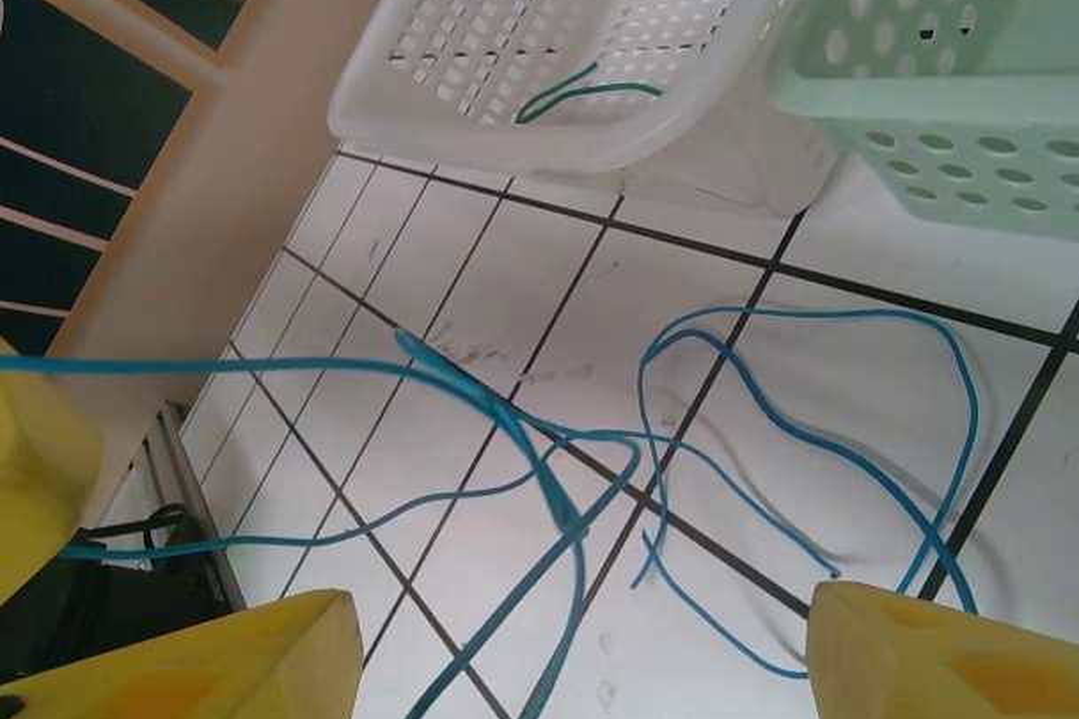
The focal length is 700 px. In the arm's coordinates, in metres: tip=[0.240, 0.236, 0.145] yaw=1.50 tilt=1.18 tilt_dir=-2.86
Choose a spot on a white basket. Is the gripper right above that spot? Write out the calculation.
White basket: pixel (487, 18)
Spot straight below the gripper: (921, 714)
Offset right in the picture ≈ -0.110 m
Offset up in the picture ≈ 0.353 m
Picture right, in the arm's axes = (cos(yaw), sin(yaw)) = (cos(1.50), sin(1.50)) = (0.071, 0.997)
Picture up, in the arm's axes = (-sin(yaw), cos(yaw)) = (-0.997, 0.071)
Move = offset right · picture right + offset up · picture up = -0.110 · (0.071, 0.997) + 0.353 · (-0.997, 0.071) = (-0.360, -0.085) m
New position = tip + move = (0.240, 0.236) + (-0.360, -0.085) = (-0.120, 0.151) m
Length of the move = √((-0.360)² + (-0.085)²) = 0.370 m
Lined up (within 0.02 m)? 0.370 ≥ 0.02, so no
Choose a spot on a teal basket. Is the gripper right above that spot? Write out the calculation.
Teal basket: pixel (964, 59)
Spot straight below the gripper: (921, 714)
Offset right in the picture ≈ 0.074 m
Offset up in the picture ≈ 0.188 m
Picture right, in the arm's axes = (cos(yaw), sin(yaw)) = (cos(1.50), sin(1.50)) = (0.071, 0.997)
Picture up, in the arm's axes = (-sin(yaw), cos(yaw)) = (-0.997, 0.071)
Move = offset right · picture right + offset up · picture up = 0.074 · (0.071, 0.997) + 0.188 · (-0.997, 0.071) = (-0.182, 0.087) m
New position = tip + move = (0.240, 0.236) + (-0.182, 0.087) = (0.058, 0.323) m
Length of the move = √((-0.182)² + 0.087²) = 0.202 m
Lined up (within 0.02 m)? 0.202 ≥ 0.02, so no
